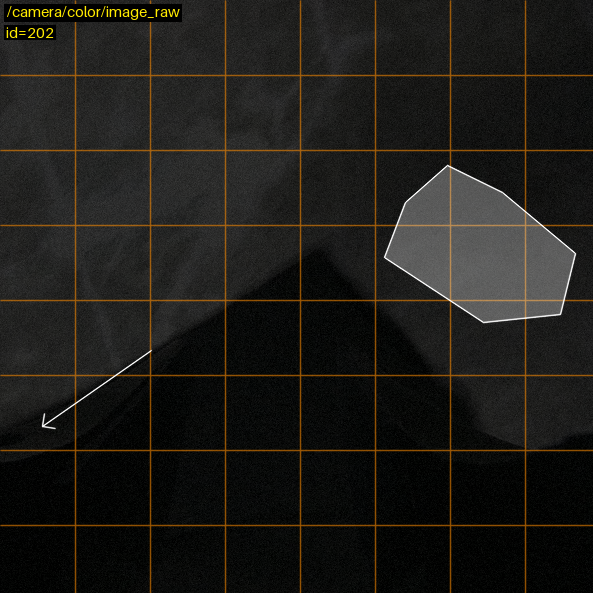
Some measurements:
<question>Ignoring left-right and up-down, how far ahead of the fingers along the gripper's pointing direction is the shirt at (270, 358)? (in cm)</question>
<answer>About 3.3 cm.</answer>
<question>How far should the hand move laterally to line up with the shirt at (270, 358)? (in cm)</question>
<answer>Something like 0.1 cm to the right.</answer>
